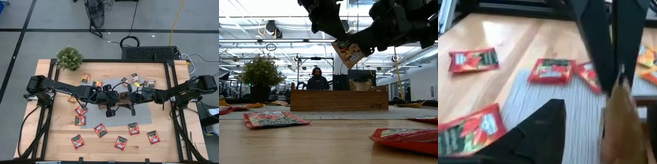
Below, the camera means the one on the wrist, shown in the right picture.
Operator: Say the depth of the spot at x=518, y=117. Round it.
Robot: About 0.34 metres
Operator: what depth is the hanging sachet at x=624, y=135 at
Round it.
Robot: About 0.09 metres
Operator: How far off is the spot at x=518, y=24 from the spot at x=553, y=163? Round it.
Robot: About 0.51 metres
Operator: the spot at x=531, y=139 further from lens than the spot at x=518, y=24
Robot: No
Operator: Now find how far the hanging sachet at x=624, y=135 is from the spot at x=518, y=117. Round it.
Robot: About 0.25 metres
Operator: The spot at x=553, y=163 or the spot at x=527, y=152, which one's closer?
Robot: The spot at x=527, y=152
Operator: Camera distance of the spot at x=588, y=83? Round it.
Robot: About 0.38 metres
